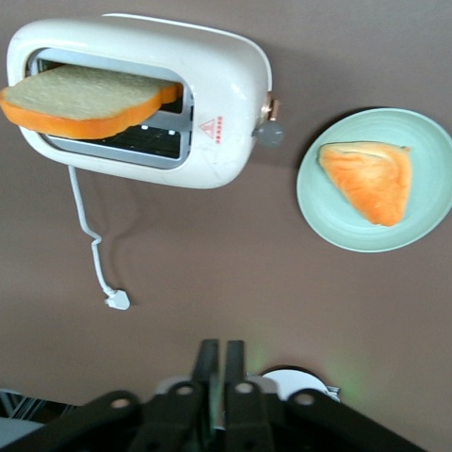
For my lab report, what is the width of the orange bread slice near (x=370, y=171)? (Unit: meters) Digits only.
0.100
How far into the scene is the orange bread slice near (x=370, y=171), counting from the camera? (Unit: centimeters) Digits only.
43.2
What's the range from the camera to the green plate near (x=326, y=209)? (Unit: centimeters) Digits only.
50.5
